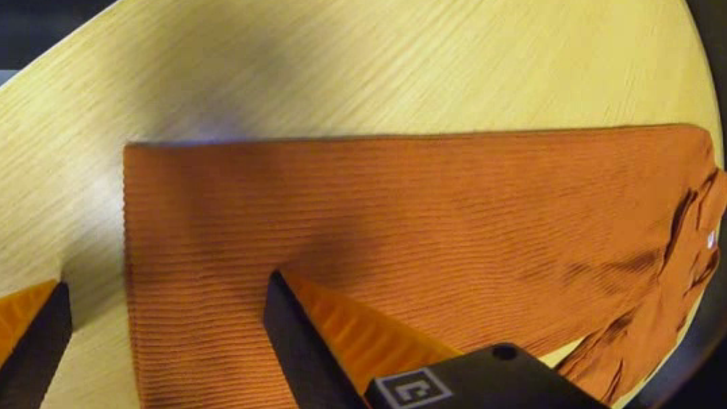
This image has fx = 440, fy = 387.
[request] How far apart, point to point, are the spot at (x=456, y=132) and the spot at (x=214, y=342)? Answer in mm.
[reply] 127 millimeters
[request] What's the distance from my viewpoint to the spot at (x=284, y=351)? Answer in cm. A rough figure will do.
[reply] 13 centimeters
